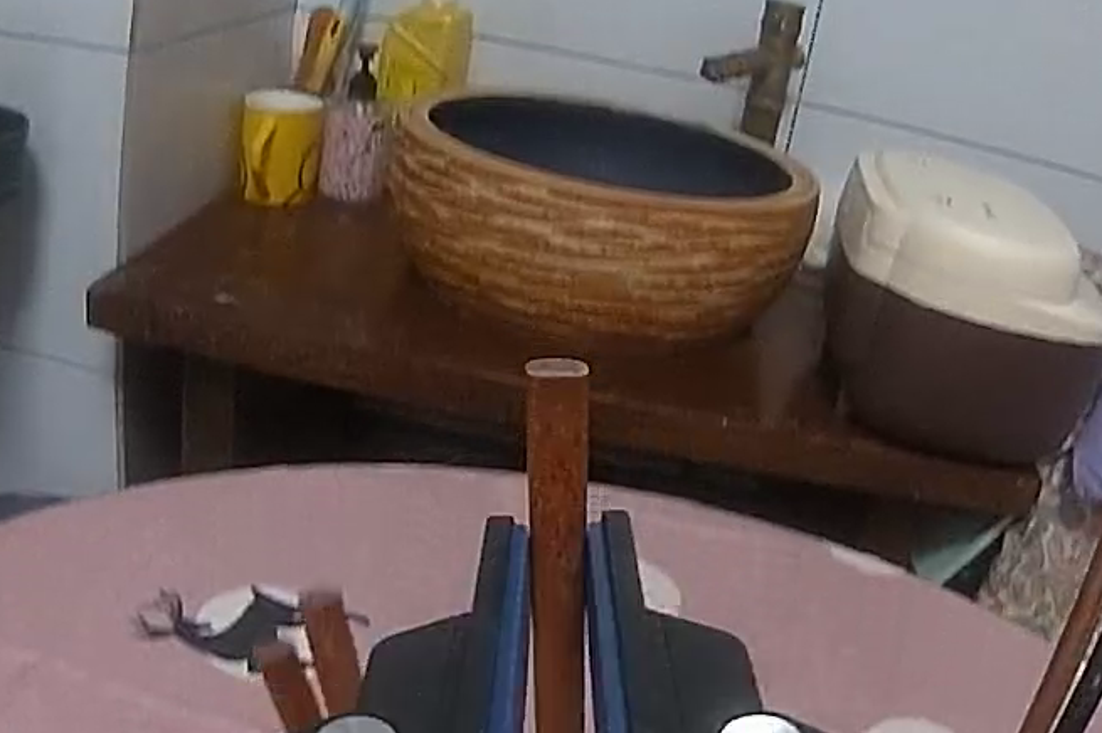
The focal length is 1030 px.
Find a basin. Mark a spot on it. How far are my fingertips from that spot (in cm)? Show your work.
Where the fingertips would meet: pixel (556, 551), depth ≈ 13.1 cm
Basin: pixel (601, 214), depth ≈ 75.7 cm
Ahead = object depth − fingertip depth = 75.7 − 13.1 = 62.6 cm
Right of the fingertips ≈ 3.2 cm
Down from the fingertips ≈ -8.5 cm
Total distance = √(ahead² + right² + down²) = √(62.6² + 3.2² + (-8.5)²) = 63.3 cm
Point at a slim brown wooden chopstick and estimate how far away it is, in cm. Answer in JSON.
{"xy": [554, 500], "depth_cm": 11.9}
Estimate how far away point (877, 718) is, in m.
0.474
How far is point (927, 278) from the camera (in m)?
0.709
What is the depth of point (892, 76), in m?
1.127
